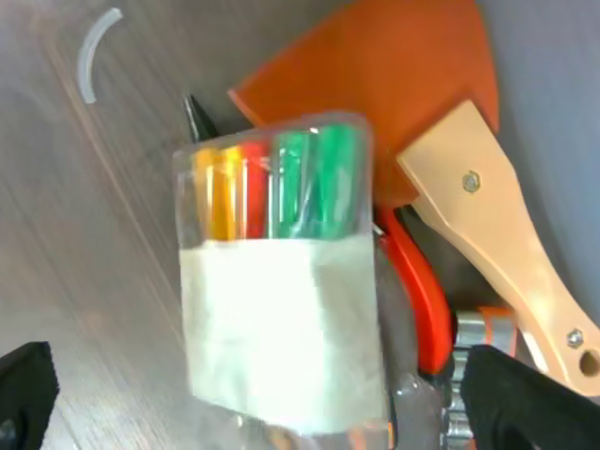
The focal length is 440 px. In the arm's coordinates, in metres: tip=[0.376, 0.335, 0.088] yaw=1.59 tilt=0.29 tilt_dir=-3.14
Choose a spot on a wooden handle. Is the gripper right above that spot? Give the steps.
Wooden handle: at (500, 234)
Going straight down, the gripper lands at: (253, 304)
Error right in the image ≈ 0.093 m
Error up in the image ≈ 0.013 m
Image right, in the arm's axes = (cos(yaw), sin(yaw)) = (cos(1.59), sin(1.59)) = (-0.019, 1.000)
Image up, in the arm's axes = (-sin(yaw), cos(yaw)) = (-1.000, -0.019)
Move = error right · image right + error up · image up = 0.093 · (-0.019, 1.000) + 0.013 · (-1.000, -0.019) = (-0.015, 0.093) m
Goal = tip + move = (0.376, 0.335) + (-0.015, 0.093) = (0.361, 0.428) m
Distance to move = √((-0.015)² + 0.093²) = 0.094 m
Lined up (within 0.02 m)? 0.094 ≥ 0.02, so no
